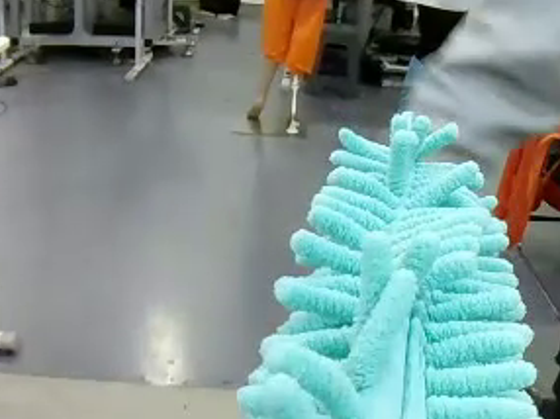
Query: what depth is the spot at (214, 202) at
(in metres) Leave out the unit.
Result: 3.01
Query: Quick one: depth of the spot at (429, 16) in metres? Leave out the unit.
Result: 3.50
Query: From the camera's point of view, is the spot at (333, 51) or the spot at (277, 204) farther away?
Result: spot at (333, 51)
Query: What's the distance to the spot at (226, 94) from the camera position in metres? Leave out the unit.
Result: 4.36
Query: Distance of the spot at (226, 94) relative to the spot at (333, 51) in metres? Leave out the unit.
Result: 0.93
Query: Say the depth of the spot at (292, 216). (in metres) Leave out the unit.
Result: 2.93
